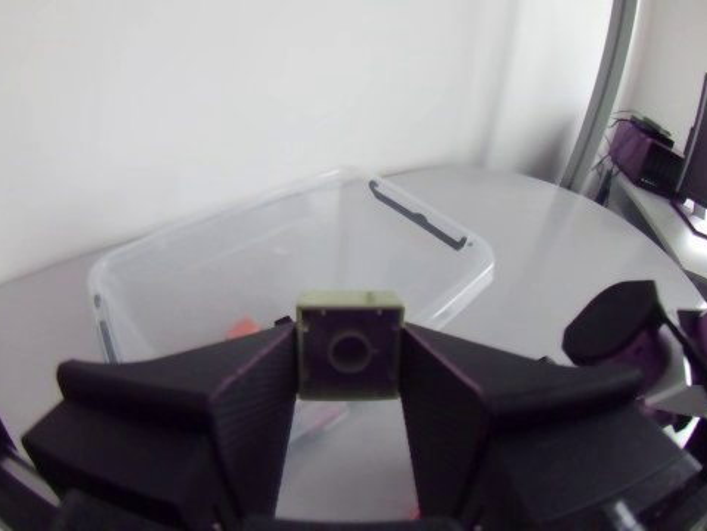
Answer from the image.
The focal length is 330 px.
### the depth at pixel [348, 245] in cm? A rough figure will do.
38

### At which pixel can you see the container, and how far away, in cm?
[439, 233], 30 cm

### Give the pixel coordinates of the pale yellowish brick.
[349, 344]

